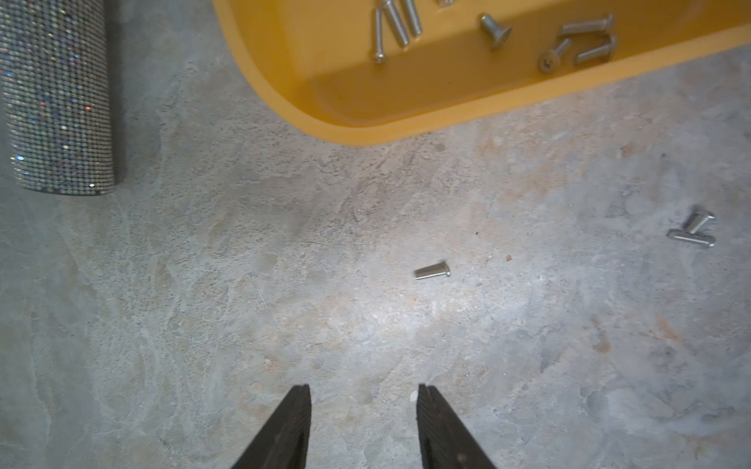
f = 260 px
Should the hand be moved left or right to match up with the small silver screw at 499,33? right
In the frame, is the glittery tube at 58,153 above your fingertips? yes
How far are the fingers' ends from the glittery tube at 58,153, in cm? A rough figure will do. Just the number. 19
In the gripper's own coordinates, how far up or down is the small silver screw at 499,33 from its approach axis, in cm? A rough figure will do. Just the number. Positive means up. 12
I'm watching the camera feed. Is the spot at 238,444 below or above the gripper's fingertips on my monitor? below
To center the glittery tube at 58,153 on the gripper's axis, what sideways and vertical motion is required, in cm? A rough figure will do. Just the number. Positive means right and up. [-16, 7]
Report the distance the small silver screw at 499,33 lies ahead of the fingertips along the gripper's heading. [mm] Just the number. 106
